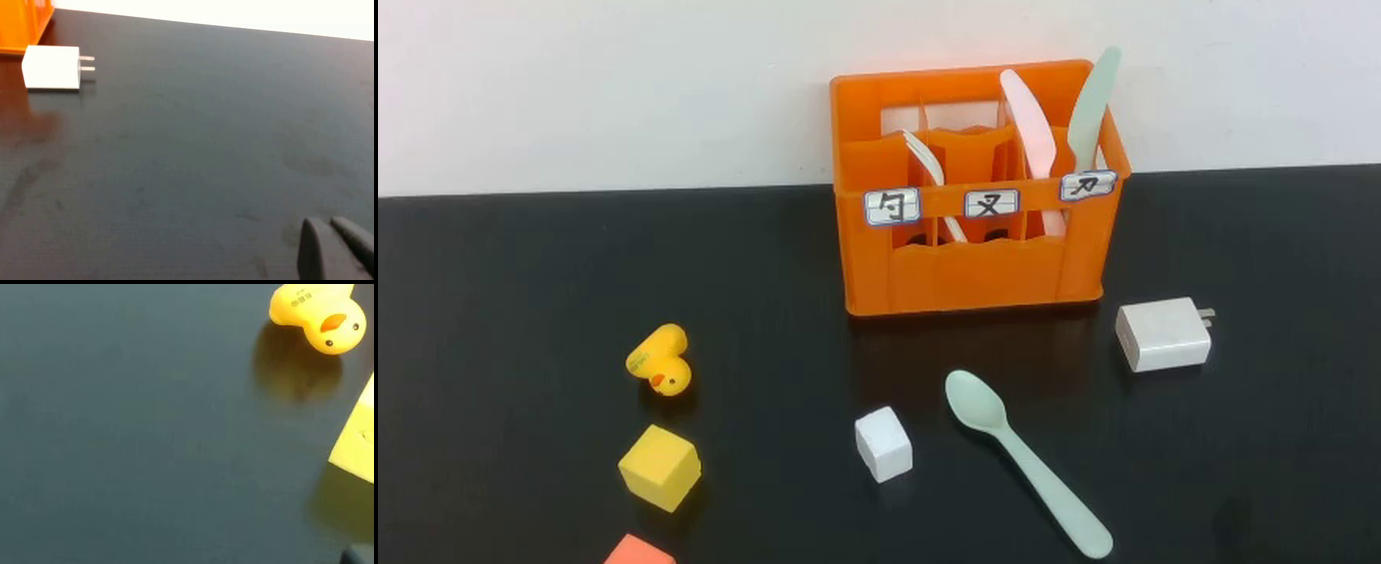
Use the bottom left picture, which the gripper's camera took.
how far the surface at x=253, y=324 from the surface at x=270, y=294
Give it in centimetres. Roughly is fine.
Approximately 4 centimetres
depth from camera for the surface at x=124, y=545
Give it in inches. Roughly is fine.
Approximately 11 inches
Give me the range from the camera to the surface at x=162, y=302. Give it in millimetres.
Approximately 414 millimetres
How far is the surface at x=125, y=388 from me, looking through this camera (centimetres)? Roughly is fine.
Approximately 35 centimetres
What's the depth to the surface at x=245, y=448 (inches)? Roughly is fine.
Approximately 13 inches
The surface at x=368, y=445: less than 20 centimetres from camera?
No
